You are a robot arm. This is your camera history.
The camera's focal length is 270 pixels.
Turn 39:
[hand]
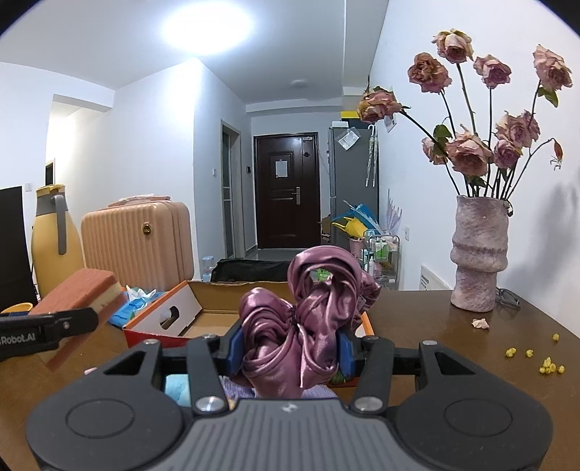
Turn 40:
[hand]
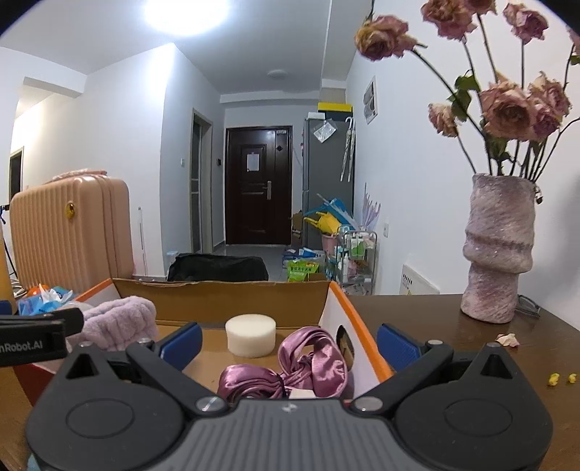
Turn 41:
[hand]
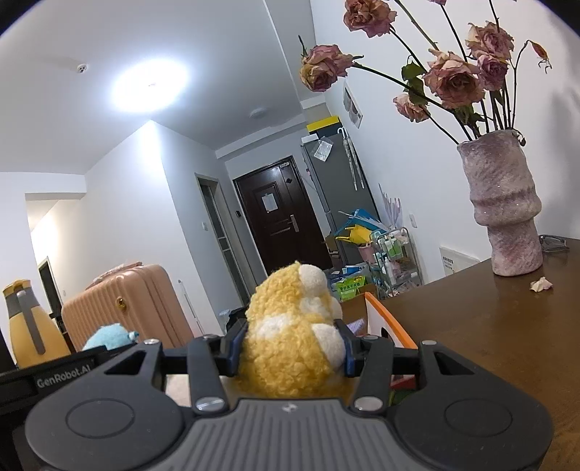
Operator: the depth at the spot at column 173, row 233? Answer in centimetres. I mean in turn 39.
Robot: 58.3
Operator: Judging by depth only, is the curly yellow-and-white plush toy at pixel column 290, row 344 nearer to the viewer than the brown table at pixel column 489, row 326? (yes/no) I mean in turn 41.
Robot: yes
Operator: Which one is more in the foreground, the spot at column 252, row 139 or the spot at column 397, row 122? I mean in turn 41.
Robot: spot at column 397, row 122
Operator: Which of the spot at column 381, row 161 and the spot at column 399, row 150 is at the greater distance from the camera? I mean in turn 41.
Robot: spot at column 381, row 161
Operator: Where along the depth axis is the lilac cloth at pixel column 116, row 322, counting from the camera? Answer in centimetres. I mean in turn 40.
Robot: 19.5
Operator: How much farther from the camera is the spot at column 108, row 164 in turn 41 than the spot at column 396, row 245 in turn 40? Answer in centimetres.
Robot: 115.9
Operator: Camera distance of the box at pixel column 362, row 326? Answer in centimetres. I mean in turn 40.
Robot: 22.7
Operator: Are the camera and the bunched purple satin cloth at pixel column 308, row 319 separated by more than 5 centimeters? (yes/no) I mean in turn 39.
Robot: yes
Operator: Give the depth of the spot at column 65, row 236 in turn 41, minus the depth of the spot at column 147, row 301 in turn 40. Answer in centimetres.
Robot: 267.9
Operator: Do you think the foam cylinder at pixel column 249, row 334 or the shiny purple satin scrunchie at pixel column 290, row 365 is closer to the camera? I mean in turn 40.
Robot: shiny purple satin scrunchie
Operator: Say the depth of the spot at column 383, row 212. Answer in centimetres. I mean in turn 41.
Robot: 242.9
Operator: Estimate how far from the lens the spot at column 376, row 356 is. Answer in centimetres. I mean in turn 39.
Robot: 8.0
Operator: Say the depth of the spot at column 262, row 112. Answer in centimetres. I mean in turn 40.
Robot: 407.6
